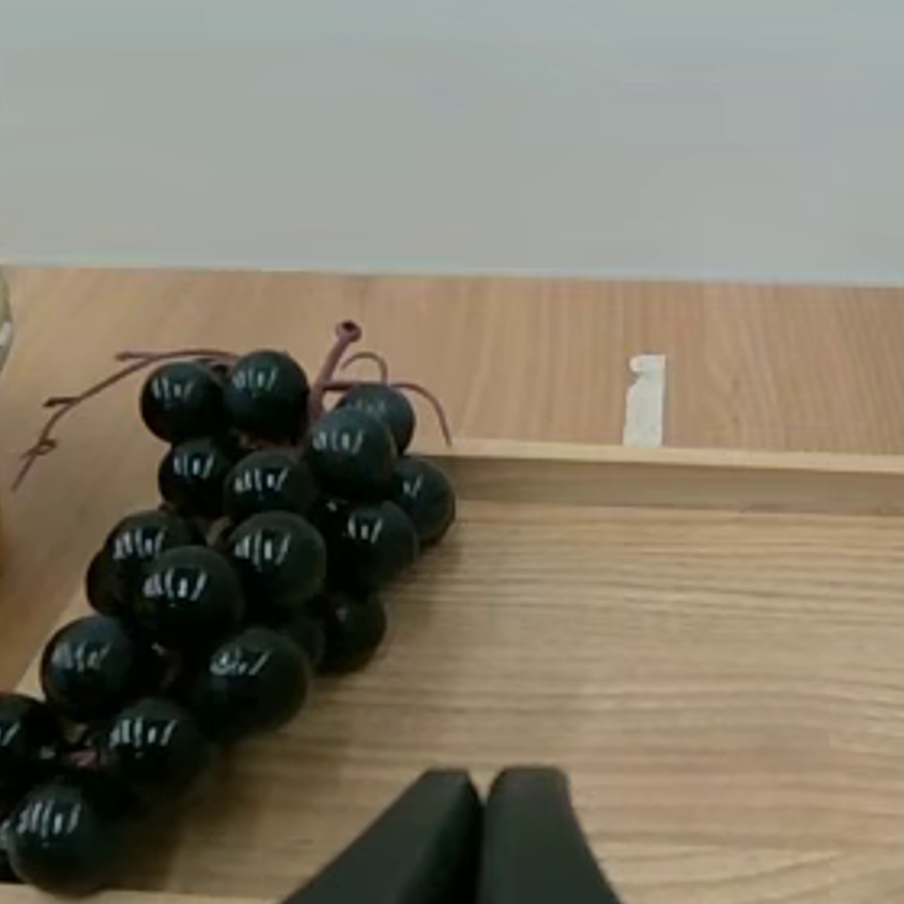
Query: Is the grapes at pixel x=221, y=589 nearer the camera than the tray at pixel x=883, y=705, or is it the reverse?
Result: The grapes
